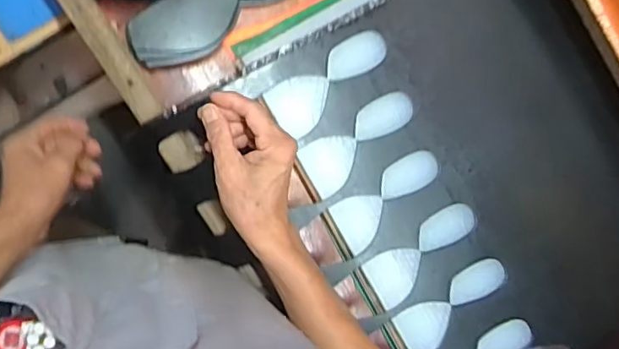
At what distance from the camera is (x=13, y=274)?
1.622 feet

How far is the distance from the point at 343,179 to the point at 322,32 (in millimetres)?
160

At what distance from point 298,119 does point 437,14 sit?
7.54 inches

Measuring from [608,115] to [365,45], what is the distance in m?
0.285

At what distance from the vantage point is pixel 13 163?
516 mm

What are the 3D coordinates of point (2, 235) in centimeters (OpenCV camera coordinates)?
(-27.3, 5.4, 47.9)

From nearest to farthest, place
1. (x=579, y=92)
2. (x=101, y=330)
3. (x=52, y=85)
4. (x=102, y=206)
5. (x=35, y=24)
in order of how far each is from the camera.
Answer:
(x=101, y=330) → (x=579, y=92) → (x=35, y=24) → (x=52, y=85) → (x=102, y=206)

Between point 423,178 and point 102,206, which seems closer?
point 423,178

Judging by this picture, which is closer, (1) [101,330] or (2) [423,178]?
(1) [101,330]

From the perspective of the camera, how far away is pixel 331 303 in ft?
1.724

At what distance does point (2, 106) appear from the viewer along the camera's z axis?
1.235m

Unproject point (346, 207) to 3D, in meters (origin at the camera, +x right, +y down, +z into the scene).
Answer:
(0.040, 0.036, 0.599)

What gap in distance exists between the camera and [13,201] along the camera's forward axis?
493 millimetres

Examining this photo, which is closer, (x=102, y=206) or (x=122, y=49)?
(x=122, y=49)

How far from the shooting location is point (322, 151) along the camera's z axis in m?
0.596

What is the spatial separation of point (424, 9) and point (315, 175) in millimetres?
216

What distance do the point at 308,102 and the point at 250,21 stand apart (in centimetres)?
12.7

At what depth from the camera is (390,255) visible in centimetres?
61.0

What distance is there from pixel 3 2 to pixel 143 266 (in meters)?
0.517

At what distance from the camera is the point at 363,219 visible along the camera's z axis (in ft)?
1.982

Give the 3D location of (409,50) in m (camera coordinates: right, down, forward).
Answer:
(0.109, -0.136, 0.599)

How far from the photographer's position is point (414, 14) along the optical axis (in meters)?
0.596

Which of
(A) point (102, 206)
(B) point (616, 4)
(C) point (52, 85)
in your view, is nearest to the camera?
(B) point (616, 4)
